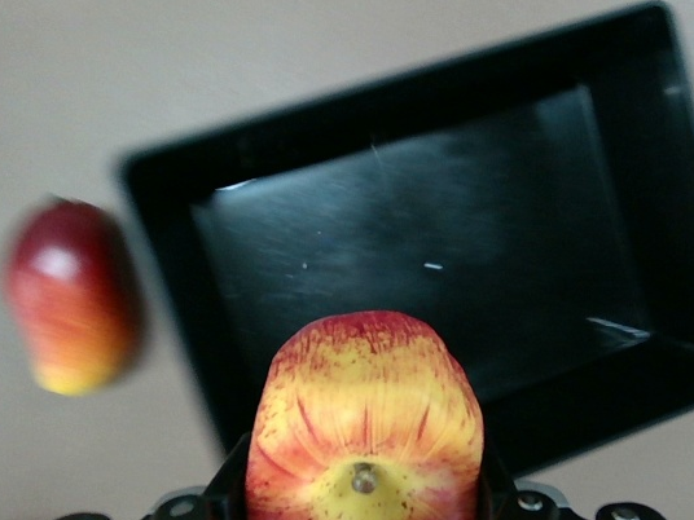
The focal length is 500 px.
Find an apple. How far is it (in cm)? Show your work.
Position in the image: (365, 445)
Edge pixels: (251, 439), (483, 439)
Apparent size = 483 - 251 = 232 px
Actual size ≈ 5.9 cm
Depth = focal length * actual size / apparent size = 500 * 5.9 / 232 = 12.7 cm
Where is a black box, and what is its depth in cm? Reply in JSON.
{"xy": [509, 194], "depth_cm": 38.0}
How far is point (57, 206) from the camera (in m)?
0.305
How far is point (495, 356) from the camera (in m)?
0.388
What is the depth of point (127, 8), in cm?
33.5
